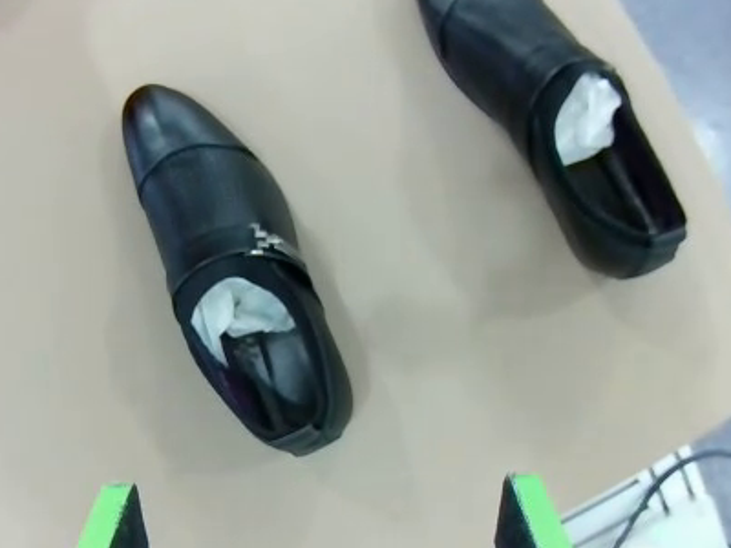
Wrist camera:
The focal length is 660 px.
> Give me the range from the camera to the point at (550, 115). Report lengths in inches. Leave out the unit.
14
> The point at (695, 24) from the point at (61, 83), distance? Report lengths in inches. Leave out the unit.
55
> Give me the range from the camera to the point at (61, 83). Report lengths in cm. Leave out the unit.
47
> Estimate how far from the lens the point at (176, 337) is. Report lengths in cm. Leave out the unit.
46
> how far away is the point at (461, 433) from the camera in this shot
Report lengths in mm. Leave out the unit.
454
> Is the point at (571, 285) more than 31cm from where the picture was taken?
Yes.
